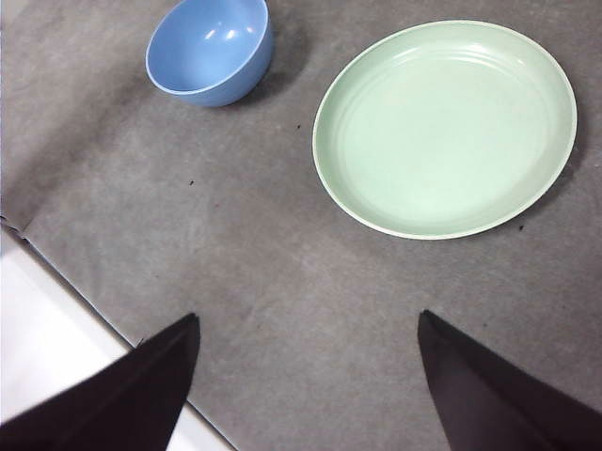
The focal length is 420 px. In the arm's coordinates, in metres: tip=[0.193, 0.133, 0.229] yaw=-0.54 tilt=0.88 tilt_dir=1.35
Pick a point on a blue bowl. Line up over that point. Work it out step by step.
Blue bowl: pixel (210, 47)
Where the gripper would land: (412, 388)
Gap right in the picture: about -0.184 m
Gap up in the picture: about 0.364 m
Picture right, in the arm's axes = (cos(yaw), sin(yaw)) = (cos(-0.54), sin(-0.54)) = (0.858, -0.514)
Picture up, in the arm's axes = (-sin(yaw), cos(yaw)) = (0.514, 0.858)
Move = gap right * picture right + gap up * picture up = -0.184 * (0.858, -0.514) + 0.364 * (0.514, 0.858) = (0.029, 0.407) m
New position = tip + move = (0.193, 0.133) + (0.029, 0.407) = (0.222, 0.540) m
Length of the move = sqrt(0.029^2 + 0.407^2) = 0.408 m
Already lined up (within 0.02 m)? 0.408 >= 0.02, so no
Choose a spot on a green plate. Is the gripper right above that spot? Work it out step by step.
Green plate: pixel (446, 127)
Where the gripper would land: (412, 388)
Gap right in the picture: about 0.051 m
Gap up in the picture: about 0.205 m
Picture right, in the arm's axes = (cos(yaw), sin(yaw)) = (cos(-0.54), sin(-0.54)) = (0.858, -0.514)
Picture up, in the arm's axes = (-sin(yaw), cos(yaw)) = (0.514, 0.858)
Move = gap right * picture right + gap up * picture up = 0.051 * (0.858, -0.514) + 0.205 * (0.514, 0.858) = (0.149, 0.150) m
New position = tip + move = (0.193, 0.133) + (0.149, 0.150) = (0.342, 0.283) m
Length of the move = sqrt(0.149^2 + 0.150^2) = 0.211 m
Lined up (within 0.02 m)? 0.211 >= 0.02, so no
